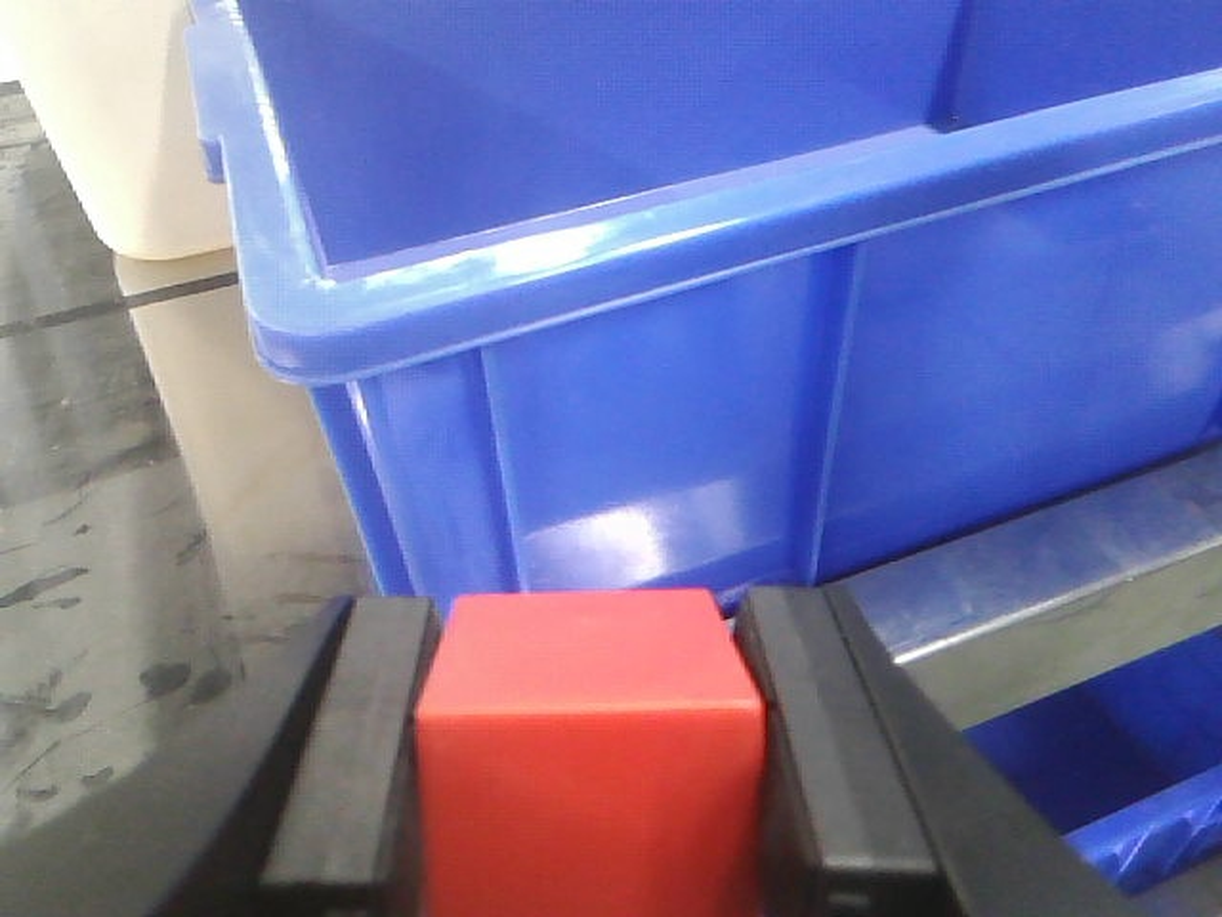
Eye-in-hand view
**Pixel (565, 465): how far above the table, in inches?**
3.5

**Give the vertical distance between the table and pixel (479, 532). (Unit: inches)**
2.9

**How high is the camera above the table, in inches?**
10.4

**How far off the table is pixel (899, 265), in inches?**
4.7

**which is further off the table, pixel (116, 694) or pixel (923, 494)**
pixel (923, 494)

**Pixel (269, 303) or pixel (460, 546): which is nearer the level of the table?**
pixel (460, 546)

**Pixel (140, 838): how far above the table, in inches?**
8.0

